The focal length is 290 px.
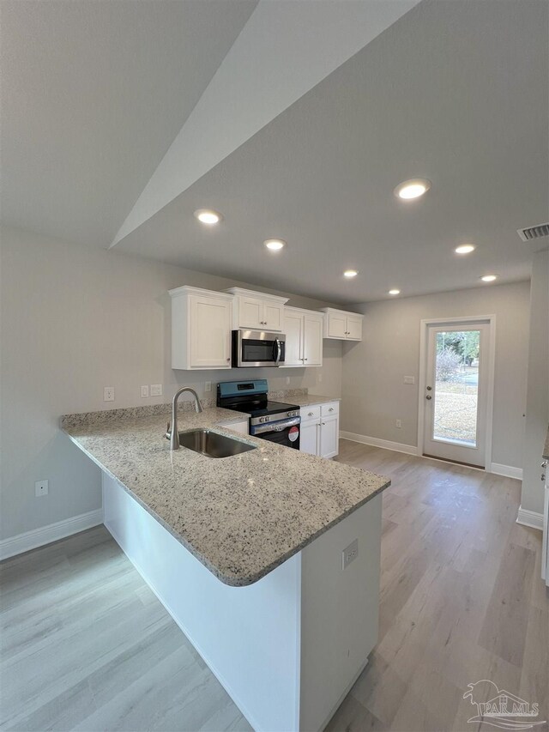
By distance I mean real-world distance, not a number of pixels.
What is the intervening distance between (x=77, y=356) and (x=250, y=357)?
1628mm

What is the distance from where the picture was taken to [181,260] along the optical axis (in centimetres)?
285

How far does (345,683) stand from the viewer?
124 centimetres

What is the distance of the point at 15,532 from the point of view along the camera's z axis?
218cm

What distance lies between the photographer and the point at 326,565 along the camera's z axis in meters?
1.08

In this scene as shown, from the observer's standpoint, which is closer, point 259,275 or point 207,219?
point 207,219

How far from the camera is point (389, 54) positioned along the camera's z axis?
86 cm

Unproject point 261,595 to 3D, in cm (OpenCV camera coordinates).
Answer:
(-5, 87, 108)

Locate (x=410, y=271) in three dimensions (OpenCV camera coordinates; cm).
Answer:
(147, -102, 309)

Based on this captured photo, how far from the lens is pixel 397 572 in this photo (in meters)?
2.00

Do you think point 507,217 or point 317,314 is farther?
point 317,314

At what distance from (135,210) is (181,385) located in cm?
170

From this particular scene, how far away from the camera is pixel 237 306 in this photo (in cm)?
310

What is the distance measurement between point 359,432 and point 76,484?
4186 mm

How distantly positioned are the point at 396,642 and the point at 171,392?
2.57 metres

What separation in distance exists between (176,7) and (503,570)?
3461 mm

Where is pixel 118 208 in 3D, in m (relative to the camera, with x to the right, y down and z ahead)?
(-1.08, -1.09, 2.00)

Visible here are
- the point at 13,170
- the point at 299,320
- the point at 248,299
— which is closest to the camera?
the point at 13,170

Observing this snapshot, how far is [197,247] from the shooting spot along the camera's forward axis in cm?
250

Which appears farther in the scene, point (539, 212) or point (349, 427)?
point (349, 427)

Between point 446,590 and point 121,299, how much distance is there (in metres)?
3.36

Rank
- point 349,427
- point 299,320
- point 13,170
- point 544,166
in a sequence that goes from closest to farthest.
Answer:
point 544,166, point 13,170, point 299,320, point 349,427

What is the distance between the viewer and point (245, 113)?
119 centimetres
